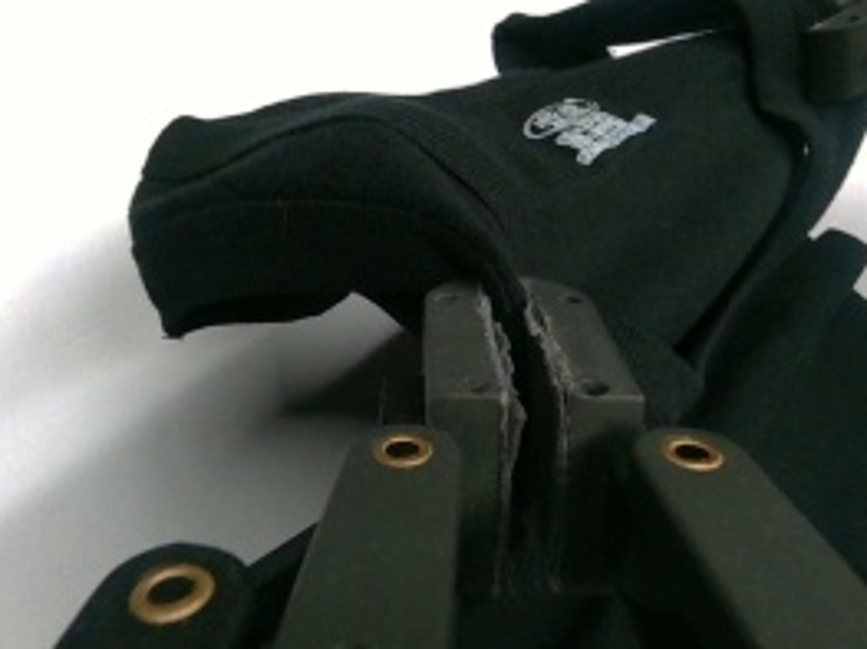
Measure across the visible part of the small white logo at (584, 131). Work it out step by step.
True span ≈ 2.4 cm
Edge pixels: (528, 118), (624, 141)
Apparent span = √((624 − 528)² + (141 − 118)²) = 99 px
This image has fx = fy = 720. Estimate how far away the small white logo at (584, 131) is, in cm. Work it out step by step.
Distance = focal length × true span ÷ apparent span = 720 × 2.4 ÷ 99 = 17.5 cm
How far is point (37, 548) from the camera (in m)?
0.158
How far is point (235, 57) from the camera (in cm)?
27.4
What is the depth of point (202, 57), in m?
0.268
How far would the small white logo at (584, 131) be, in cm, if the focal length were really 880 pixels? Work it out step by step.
Distance = focal length × true span ÷ apparent span = 880 × 2.4 ÷ 99 = 21.3 cm
